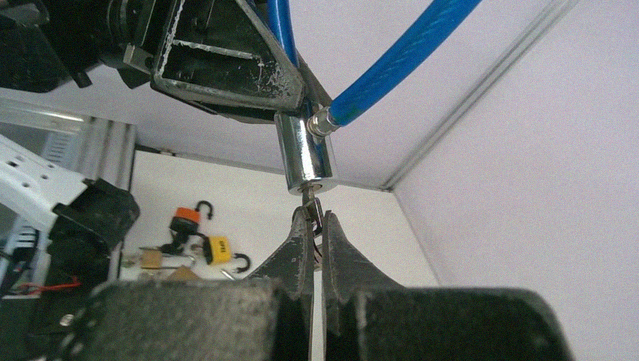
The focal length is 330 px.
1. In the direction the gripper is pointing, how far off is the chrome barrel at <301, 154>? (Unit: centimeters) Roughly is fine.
roughly 2 cm
